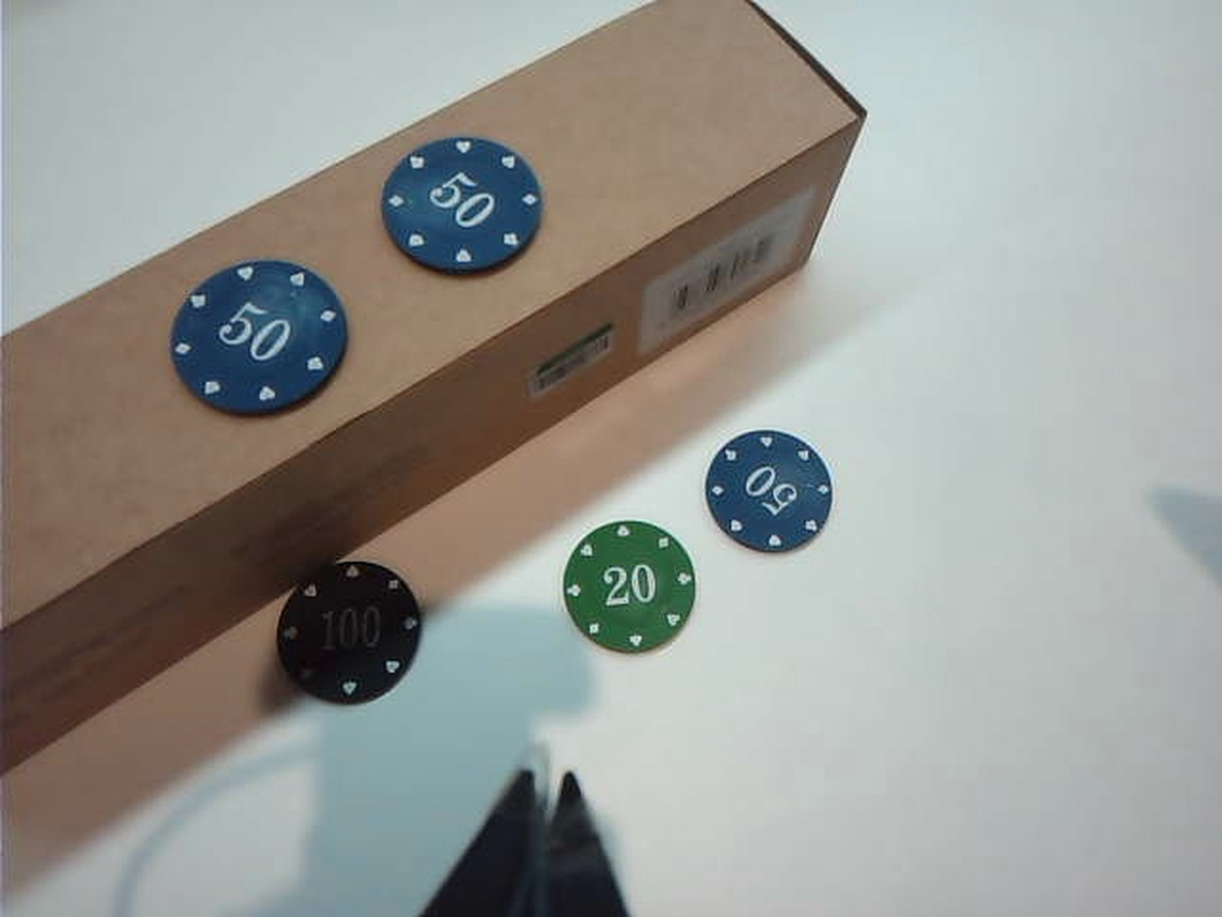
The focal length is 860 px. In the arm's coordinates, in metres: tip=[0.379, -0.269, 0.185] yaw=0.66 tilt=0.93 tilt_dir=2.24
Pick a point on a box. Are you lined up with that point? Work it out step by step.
Box: pixel (684, 138)
Spot straight below the gripper: (591, 832)
Gap right in the image ≈ 0.020 m
Gap up in the image ≈ 0.166 m
Image right, in the arm's axes = (cos(yaw), sin(yaw)) = (cos(0.66), sin(0.66)) = (0.790, 0.613)
Image up, in the arm's axes = (-sin(yaw), cos(yaw)) = (-0.613, 0.790)
Move = gap right × image right + gap up × image up = 0.020 × (0.790, 0.613) + 0.166 × (-0.613, 0.790) = (-0.086, 0.143) m
New position = tip + move = (0.379, -0.269) + (-0.086, 0.143) = (0.293, -0.126) m
Distance to move = √((-0.086)² + 0.143²) = 0.167 m
Lined up (within 0.02 m)? 0.167 ≥ 0.02, so no
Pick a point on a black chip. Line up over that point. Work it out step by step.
Black chip: pixel (350, 621)
Spot straight below the gripper: (591, 832)
Gap right in the image ≈ -0.069 m
Gap up in the image ≈ 0.053 m
Image right, in the arm's axes = (cos(yaw), sin(yaw)) = (cos(0.66), sin(0.66)) = (0.790, 0.613)
Image up, in the arm's axes = (-sin(yaw), cos(yaw)) = (-0.613, 0.790)
Move = gap right × image right + gap up × image up = -0.069 × (0.790, 0.613) + 0.053 × (-0.613, 0.790) = (-0.087, 0.000) m
New position = tip + move = (0.379, -0.269) + (-0.087, 0.000) = (0.292, -0.269) m
Distance to move = √((-0.087)² + 0.000²) = 0.087 m
Lined up before the move (within 0.02 m)? 0.087 ≥ 0.02, so no
